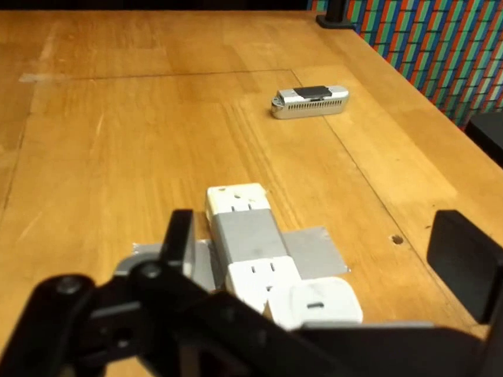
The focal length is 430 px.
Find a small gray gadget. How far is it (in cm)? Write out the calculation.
Location: (300, 102)
Endpoints: (271, 105), (348, 97)
Apparent size = √((348 - 271)² + (105 - 97)²) = 77 px
True size ≈ 8.7 cm
Distance = focal length · true size / apparent size = 430 · 8.7 / 77 = 48.6 cm
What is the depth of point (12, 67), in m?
0.51
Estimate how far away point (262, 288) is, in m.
0.26
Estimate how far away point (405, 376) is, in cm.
8.4
